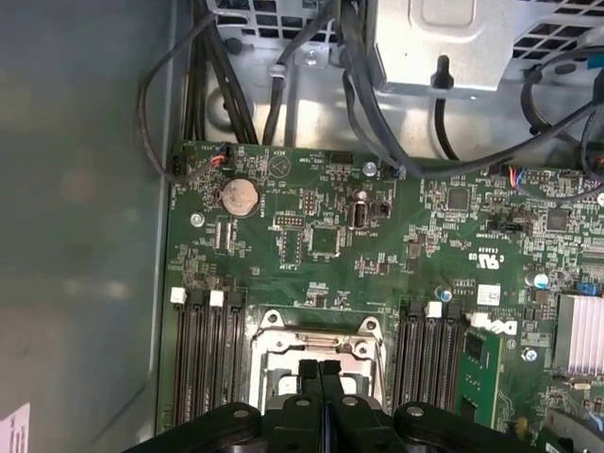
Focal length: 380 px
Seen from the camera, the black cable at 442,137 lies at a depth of 213 millimetres.
